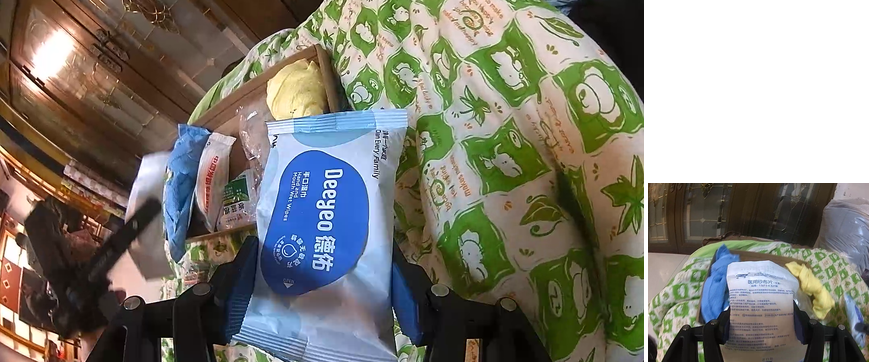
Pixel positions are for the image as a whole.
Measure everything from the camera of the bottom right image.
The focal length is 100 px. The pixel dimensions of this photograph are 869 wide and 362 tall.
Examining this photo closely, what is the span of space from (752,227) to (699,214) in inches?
22.04

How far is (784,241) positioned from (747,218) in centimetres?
45.9

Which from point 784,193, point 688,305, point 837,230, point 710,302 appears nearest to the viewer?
point 710,302

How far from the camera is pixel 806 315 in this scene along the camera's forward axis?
0.270 ft

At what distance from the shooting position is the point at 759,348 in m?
0.075

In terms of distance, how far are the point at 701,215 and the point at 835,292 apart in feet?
3.794

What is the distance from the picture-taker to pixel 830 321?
222 mm

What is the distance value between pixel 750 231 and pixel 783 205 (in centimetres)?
41.4

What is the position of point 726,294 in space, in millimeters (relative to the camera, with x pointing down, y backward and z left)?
(43, -193, 62)

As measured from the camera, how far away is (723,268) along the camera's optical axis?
0.665ft

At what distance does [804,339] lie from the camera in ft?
0.196

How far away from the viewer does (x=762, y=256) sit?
0.303 m

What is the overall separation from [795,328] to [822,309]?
0.584 ft

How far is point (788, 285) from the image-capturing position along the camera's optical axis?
11.6 cm

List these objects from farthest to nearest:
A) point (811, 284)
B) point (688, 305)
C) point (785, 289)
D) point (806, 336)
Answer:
point (811, 284)
point (688, 305)
point (785, 289)
point (806, 336)

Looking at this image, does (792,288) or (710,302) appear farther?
(710,302)

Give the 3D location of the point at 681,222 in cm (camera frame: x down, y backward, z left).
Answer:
(-54.1, -78.6, 83.5)

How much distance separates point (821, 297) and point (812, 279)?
5.9 cm

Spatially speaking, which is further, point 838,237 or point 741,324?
point 838,237

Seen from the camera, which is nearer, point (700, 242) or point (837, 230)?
point (837, 230)

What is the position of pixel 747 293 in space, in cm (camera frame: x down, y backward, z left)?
(2.0, -9.7, 1.1)

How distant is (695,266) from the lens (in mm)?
236

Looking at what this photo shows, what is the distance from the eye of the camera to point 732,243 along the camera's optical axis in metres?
0.306
